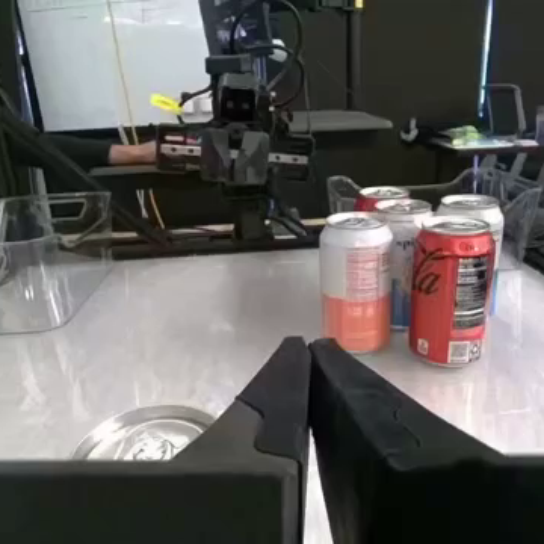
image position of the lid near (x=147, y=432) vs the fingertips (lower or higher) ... lower
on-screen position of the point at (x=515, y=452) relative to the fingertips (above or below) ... below
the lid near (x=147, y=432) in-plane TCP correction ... left 97 millimetres, then down 179 millimetres
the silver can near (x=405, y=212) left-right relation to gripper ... right
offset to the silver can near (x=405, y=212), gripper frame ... right 120 millimetres, then down 49 millimetres, then forward 354 millimetres
